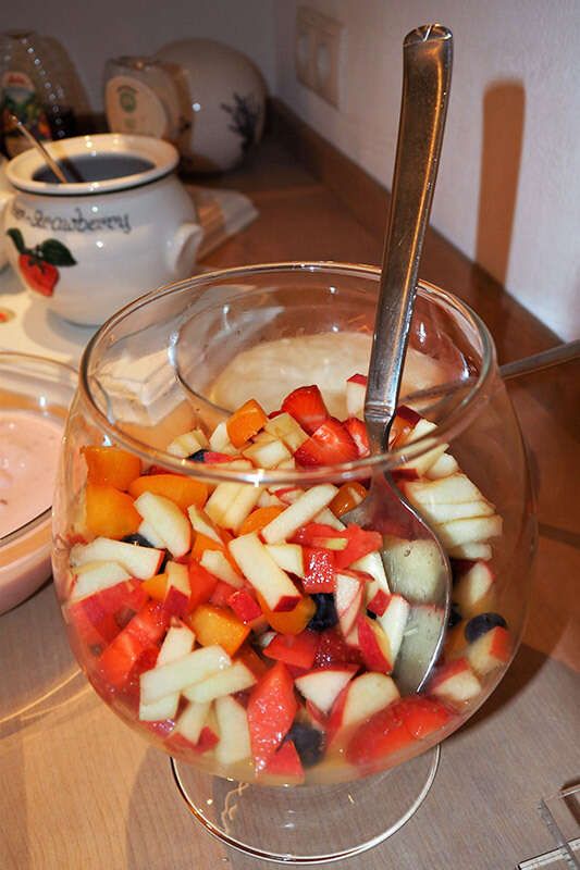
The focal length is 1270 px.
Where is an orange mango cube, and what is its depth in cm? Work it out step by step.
Location: (172, 488)
Edges: (132, 482), (207, 495)
Size in the image = sqrt((207 - 132)^2 + (495 - 482)^2) = 76 px
Real size ≈ 2.7 cm
Distance from the camera = focal length * real size / size in the image = 1270 * 2.7 / 76 = 45.1 cm
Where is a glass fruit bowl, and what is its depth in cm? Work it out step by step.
Location: (267, 533)
Edges: (262, 268), (367, 842)
Size in the image = sqrt((367 - 262)^2 + (842 - 268)^2) = 584 px
Real size ≈ 20.9 cm
Distance from the camera = focal length * real size / size in the image = 1270 * 20.9 / 584 = 45.5 cm
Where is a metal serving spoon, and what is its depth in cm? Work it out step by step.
Location: (391, 350)
Edges: (402, 687), (418, 29)
Size in the image = sqrt((418 - 402)^2 + (687 - 29)^2) = 658 px
Real size ≈ 23.0 cm
Distance from the camera = focal length * real size / size in the image = 1270 * 23.0 / 658 = 44.4 cm
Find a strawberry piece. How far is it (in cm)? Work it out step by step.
Location: (270, 713)
Edges: (259, 771), (281, 662)
Size in the image = sqrt((281 - 259)^2 + (771 - 662)^2) = 111 px
Real size ≈ 3.8 cm
Distance from the camera = focal length * real size / size in the image = 1270 * 3.8 / 111 = 43.5 cm
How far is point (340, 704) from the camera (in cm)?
43.4
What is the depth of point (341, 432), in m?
0.49
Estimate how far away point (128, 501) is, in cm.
46.4
